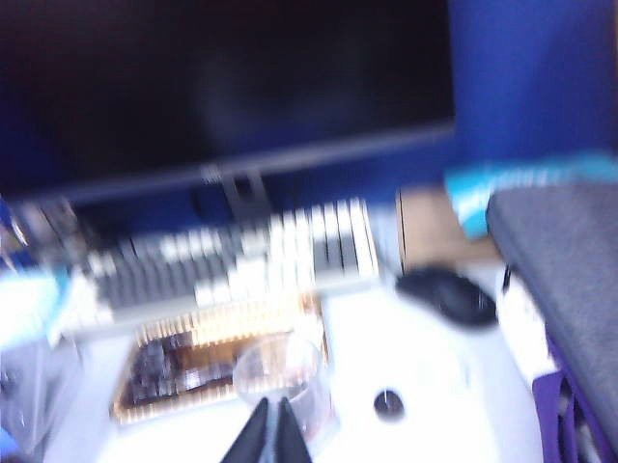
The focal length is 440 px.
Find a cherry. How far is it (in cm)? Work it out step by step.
Pixel: (389, 403)
Endpoints: (388, 389), (388, 421)
Apparent size = 421 - 389 = 32 px
True size ≈ 3.1 cm
Depth = focal length · true size / apparent size = 440 · 3.1 / 32 = 42.6 cm
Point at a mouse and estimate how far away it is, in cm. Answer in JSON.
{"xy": [449, 294], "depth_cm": 49.3}
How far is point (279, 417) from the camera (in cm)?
8.6
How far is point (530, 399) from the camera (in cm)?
39.9
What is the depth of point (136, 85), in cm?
51.9
